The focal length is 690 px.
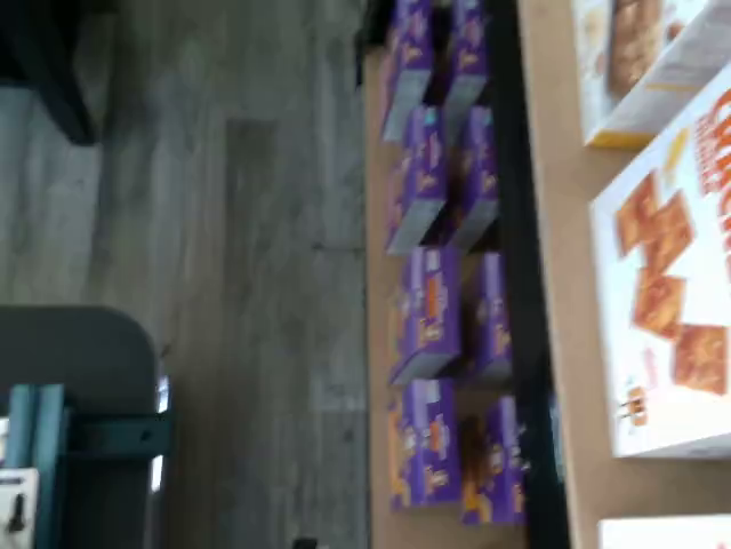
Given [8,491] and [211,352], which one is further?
[211,352]

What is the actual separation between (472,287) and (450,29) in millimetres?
406

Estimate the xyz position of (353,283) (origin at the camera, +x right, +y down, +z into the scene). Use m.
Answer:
(-0.035, -0.006, 1.110)

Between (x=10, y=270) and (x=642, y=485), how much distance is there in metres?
0.982

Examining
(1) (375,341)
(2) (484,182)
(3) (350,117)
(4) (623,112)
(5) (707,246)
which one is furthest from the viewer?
(3) (350,117)

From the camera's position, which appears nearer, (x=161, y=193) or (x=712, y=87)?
(x=712, y=87)

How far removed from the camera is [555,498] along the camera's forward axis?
35.5 cm

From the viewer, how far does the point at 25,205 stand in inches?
42.37

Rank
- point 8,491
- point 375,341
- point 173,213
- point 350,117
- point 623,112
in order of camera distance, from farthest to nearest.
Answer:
point 350,117
point 173,213
point 375,341
point 8,491
point 623,112

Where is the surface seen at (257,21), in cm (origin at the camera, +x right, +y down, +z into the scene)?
(-21.5, -48.3, 126.3)

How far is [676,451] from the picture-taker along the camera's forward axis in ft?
1.016

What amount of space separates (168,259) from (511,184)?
764 mm

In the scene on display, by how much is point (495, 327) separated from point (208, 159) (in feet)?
1.976

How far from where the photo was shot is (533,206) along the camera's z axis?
409 millimetres

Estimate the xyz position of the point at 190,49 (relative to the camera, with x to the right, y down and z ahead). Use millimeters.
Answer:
(-326, -416, 1220)

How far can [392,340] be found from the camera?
3.188ft

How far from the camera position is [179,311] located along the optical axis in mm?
1055

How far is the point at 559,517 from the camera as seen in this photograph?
0.351 m

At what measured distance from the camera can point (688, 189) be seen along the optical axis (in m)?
0.290

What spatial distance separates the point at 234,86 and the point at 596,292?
38.50 inches

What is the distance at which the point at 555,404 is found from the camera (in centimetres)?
36.1

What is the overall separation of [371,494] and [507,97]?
645 millimetres

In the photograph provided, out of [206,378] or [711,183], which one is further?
[206,378]
